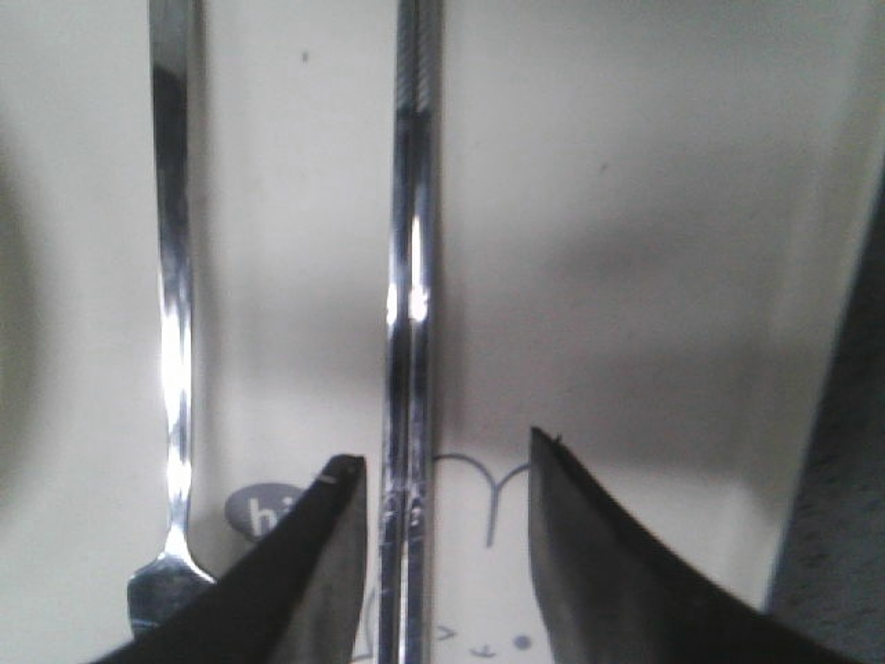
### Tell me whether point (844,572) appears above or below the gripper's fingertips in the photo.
below

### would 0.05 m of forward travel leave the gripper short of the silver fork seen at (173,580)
no

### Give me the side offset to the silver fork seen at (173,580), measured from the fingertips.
0.064 m to the left

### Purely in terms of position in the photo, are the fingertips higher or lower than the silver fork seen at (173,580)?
higher

